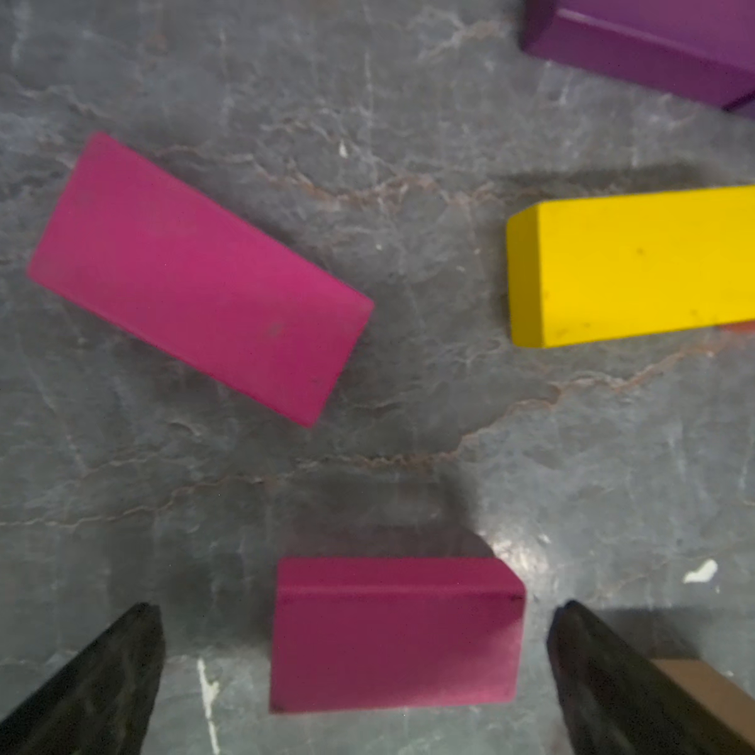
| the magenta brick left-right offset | right by 0.010 m |
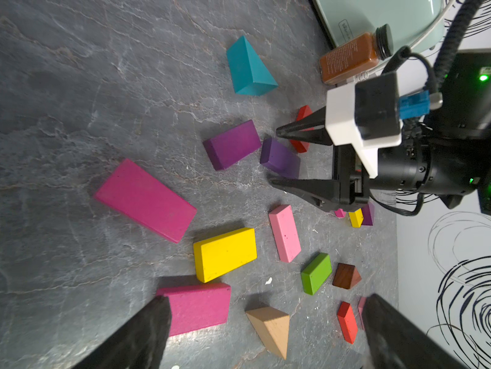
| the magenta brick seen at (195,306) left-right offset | left by 0.054 m |
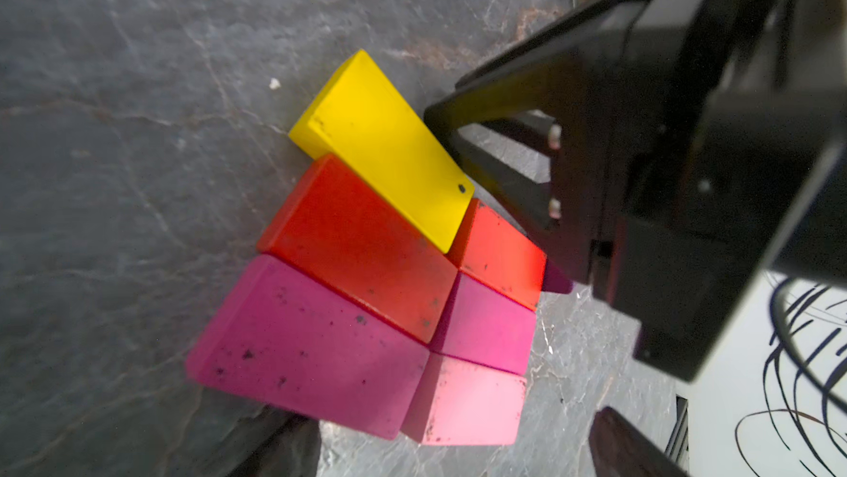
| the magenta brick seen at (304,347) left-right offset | left by 0.038 m |
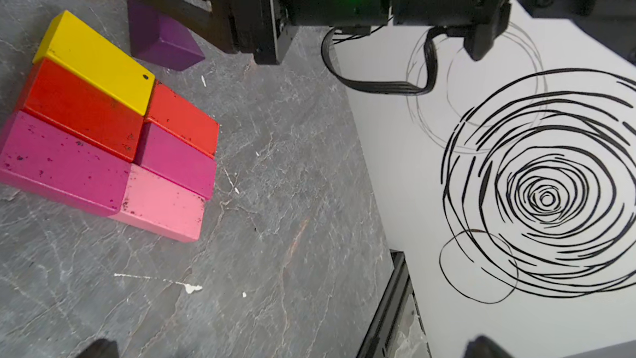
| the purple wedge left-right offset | left by 0.081 m |
